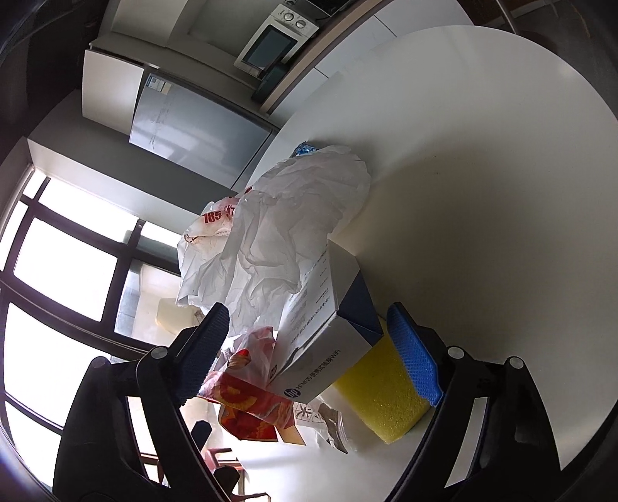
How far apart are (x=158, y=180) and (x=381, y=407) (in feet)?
5.295

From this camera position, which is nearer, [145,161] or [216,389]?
[216,389]

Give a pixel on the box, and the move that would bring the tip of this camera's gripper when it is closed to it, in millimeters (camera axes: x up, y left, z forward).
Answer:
(328,328), offset (-1, -9, -28)

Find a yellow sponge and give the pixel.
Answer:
(381,390)

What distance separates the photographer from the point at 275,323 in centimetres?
17.0

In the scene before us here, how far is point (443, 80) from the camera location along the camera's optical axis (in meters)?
0.177

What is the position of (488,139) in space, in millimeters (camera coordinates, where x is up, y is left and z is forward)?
(79, -137, 128)

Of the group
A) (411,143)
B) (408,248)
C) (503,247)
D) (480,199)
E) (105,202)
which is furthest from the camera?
(105,202)

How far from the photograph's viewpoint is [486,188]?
124 mm

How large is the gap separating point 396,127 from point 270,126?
108.1 centimetres

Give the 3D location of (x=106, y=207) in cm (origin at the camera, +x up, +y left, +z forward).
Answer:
(28.9, 156.4, 134.6)

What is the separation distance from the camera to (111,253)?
1.310m

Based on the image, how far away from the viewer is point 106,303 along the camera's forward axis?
3.856 ft

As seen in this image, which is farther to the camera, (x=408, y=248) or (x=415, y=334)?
(x=408, y=248)

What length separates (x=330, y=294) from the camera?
0.117 metres

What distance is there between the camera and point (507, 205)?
0.109 metres

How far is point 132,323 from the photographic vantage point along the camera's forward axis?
1.314 m

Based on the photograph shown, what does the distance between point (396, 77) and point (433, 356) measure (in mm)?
332

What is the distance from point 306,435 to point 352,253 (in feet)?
0.587
